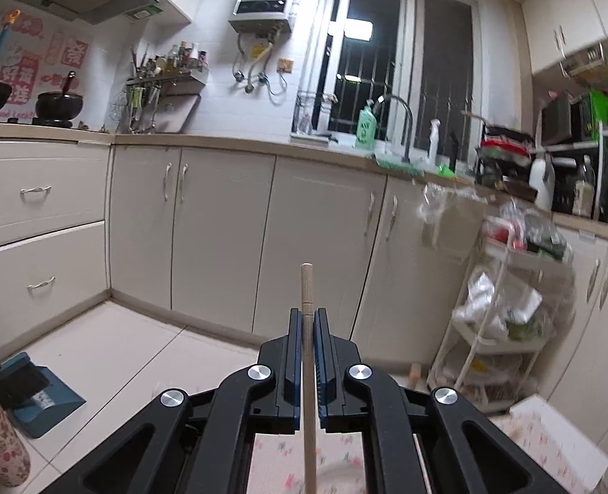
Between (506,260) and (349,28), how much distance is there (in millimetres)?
1716

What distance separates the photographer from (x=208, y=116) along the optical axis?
1473 millimetres

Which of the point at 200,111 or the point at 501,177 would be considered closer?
the point at 501,177

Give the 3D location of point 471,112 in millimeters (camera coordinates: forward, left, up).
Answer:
(1480, -1124, 899)

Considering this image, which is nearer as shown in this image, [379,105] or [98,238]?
[98,238]

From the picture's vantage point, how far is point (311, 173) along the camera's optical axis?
94.2cm

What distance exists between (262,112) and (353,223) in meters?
0.94

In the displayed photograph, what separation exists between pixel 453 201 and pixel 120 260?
4.580 feet

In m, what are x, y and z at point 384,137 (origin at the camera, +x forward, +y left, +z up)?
(1.573, -0.488, 0.668)

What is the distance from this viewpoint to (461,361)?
2.773ft

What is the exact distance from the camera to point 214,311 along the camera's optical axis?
110.6cm

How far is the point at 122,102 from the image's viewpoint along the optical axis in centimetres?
133.6

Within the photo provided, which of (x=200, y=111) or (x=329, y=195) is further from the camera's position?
(x=200, y=111)

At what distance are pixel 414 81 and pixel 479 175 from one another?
0.79 meters

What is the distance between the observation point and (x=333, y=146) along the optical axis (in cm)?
149.5

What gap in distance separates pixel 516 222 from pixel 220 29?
6.272 ft

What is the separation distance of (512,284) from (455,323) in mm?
255

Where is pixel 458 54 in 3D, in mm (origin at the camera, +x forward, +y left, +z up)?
(1393, -1079, 1343)

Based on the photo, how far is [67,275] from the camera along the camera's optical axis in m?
0.87

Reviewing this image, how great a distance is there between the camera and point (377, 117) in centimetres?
155.2

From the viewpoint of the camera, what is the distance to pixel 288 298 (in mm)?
1043
